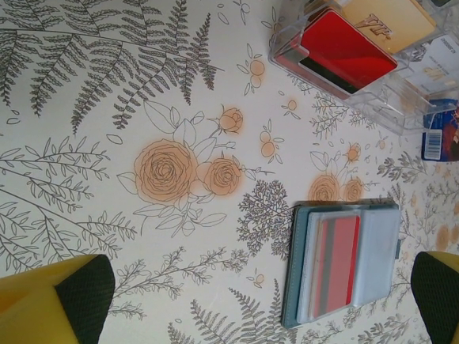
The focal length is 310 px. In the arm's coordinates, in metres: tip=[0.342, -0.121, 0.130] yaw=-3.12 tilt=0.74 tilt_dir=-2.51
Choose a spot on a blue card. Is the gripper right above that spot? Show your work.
Blue card: at (444, 129)
Going straight down, the gripper lands at: (147, 204)
Error right in the picture ≈ 0.328 m
Error up in the picture ≈ 0.045 m
Picture right, in the arm's axes = (cos(yaw), sin(yaw)) = (cos(-3.12), sin(-3.12)) = (-1.000, -0.022)
Picture up, in the arm's axes = (-sin(yaw), cos(yaw)) = (0.022, -1.000)
Move = error right × picture right + error up × picture up = 0.328 × (-1.000, -0.022) + 0.045 × (0.022, -1.000) = (-0.327, -0.052) m
New position = tip + move = (0.342, -0.121) + (-0.327, -0.052) = (0.015, -0.173) m
Length of the move = √((-0.327)² + (-0.052)²) = 0.331 m
Lined up (within 0.02 m)? 0.331 ≥ 0.02, so no
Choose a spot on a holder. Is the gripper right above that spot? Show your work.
Holder: at (396, 103)
Going straight down, the gripper lands at: (147, 204)
Error right in the picture ≈ 0.265 m
Error up in the picture ≈ 0.073 m
Picture right, in the arm's axes = (cos(yaw), sin(yaw)) = (cos(-3.12), sin(-3.12)) = (-1.000, -0.022)
Picture up, in the arm's axes = (-sin(yaw), cos(yaw)) = (0.022, -1.000)
Move = error right × picture right + error up × picture up = 0.265 × (-1.000, -0.022) + 0.073 × (0.022, -1.000) = (-0.263, -0.079) m
New position = tip + move = (0.342, -0.121) + (-0.263, -0.079) = (0.079, -0.200) m
Length of the move = √((-0.263)² + (-0.079)²) = 0.275 m
Lined up (within 0.02 m)? 0.275 ≥ 0.02, so no
